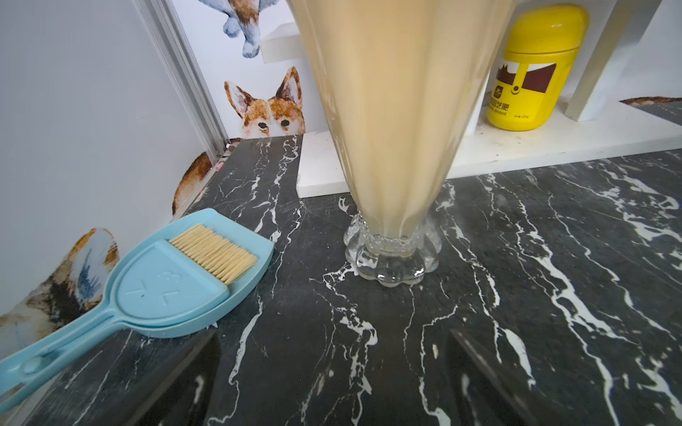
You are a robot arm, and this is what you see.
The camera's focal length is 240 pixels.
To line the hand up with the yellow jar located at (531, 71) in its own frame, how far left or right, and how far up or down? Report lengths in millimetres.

The sideways and vertical offset from the gripper's axis to the yellow jar located at (531, 71) is 232 millimetres right and 96 millimetres up.

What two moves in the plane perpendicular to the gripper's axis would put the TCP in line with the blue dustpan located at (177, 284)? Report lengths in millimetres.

To center the blue dustpan located at (177, 284) on the tool axis, the gripper moves 138 millimetres left and 64 millimetres down.

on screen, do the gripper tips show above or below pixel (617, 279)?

In the image, the gripper tips are below pixel (617, 279).

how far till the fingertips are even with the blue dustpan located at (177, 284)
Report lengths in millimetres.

I'd say 98 millimetres.

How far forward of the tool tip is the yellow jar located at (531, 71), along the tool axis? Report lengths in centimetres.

Around 25.3 centimetres forward.

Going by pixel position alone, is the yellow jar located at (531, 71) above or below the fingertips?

In the picture, the yellow jar located at (531, 71) is above the fingertips.

